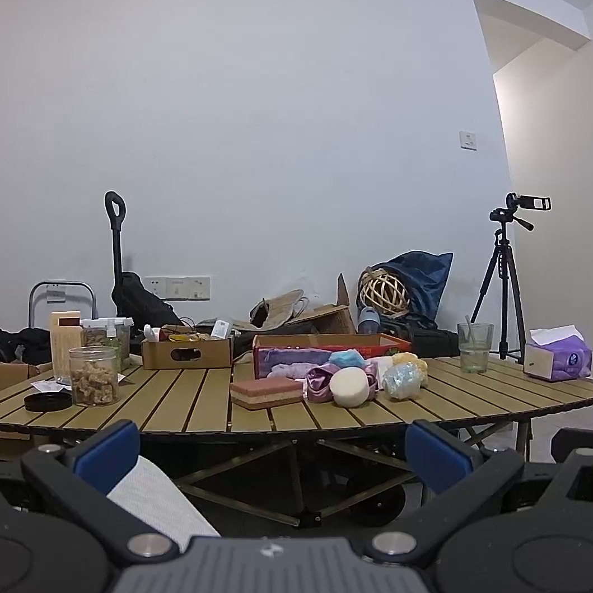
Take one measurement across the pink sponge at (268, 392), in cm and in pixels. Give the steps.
Actual span ≈ 11.6 cm
Endpoints: (231, 397), (302, 389)
Span in the image = √((302 − 231)² + (397 − 389)²) = 71 px
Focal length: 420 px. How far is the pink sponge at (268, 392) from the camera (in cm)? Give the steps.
Depth = focal length × actual span / span in the image = 420 × 11.6 / 71 = 68.6 cm
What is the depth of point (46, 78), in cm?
144.7
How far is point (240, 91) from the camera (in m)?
1.558
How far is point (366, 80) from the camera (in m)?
1.607
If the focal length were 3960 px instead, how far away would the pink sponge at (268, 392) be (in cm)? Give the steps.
Depth = focal length × actual span / span in the image = 3960 × 11.6 / 71 = 647.0 cm
